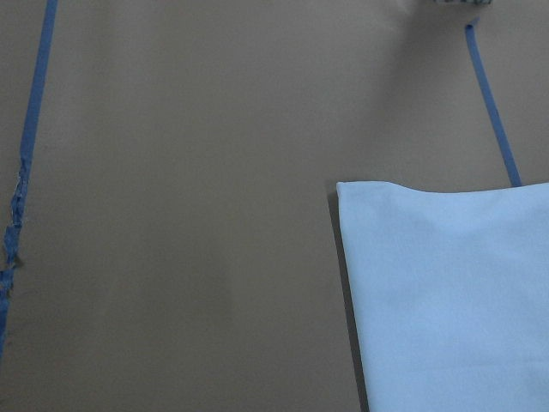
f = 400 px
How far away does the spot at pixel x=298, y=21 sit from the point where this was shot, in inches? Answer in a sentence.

Relative to the camera, the spot at pixel x=298, y=21 sits at a depth of 15.0 in.

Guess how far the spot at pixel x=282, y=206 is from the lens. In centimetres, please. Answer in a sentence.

From the lens, the spot at pixel x=282, y=206 is about 31.1 cm away.

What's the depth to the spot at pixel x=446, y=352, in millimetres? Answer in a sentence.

The distance from the camera to the spot at pixel x=446, y=352 is 279 mm.

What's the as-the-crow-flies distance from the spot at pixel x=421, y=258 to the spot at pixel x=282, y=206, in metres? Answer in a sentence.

A string stretched from the spot at pixel x=421, y=258 to the spot at pixel x=282, y=206 would measure 0.113 m.

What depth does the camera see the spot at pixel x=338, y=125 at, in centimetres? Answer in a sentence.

The range from the camera to the spot at pixel x=338, y=125 is 34.3 cm.

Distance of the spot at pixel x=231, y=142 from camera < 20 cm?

no

